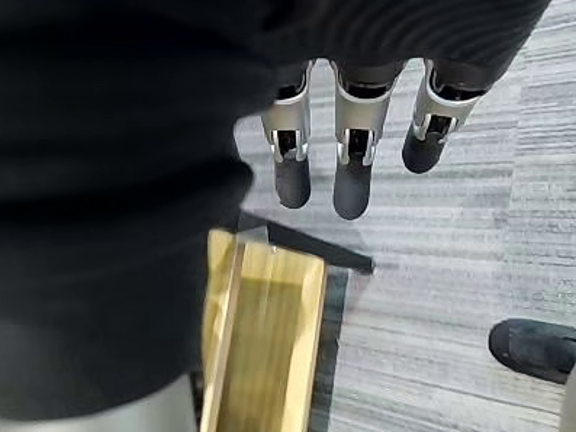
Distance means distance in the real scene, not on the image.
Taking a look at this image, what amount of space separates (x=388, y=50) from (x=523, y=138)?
566mm

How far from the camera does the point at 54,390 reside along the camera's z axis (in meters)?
0.051

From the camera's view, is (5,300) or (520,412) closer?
(5,300)

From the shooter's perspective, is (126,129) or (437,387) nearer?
(126,129)

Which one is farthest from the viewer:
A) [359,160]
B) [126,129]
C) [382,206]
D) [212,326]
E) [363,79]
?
[382,206]

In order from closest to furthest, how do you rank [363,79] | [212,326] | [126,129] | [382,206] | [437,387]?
1. [126,129]
2. [363,79]
3. [212,326]
4. [437,387]
5. [382,206]

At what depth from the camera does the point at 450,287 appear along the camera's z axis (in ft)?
1.867

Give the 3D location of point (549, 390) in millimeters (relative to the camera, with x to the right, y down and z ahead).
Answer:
(303, 203, 481)

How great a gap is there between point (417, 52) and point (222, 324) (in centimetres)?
39.8

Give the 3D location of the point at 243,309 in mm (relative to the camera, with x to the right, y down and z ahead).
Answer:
(-62, 132, 616)

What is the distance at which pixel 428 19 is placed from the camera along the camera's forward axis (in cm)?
6.5

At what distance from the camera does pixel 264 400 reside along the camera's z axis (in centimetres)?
57.7

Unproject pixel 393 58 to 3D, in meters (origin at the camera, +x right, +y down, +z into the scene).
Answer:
(0.019, -0.029, 0.079)

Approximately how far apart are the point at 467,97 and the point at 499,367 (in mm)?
499

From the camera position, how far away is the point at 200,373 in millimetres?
76

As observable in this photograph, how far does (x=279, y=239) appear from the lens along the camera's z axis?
0.475m

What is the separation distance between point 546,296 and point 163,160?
0.566 m

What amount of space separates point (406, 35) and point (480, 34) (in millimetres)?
14

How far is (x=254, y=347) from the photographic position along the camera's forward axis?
59.7cm

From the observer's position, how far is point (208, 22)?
43 millimetres

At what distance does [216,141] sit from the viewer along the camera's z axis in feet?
0.172

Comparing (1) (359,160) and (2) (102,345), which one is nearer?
(2) (102,345)
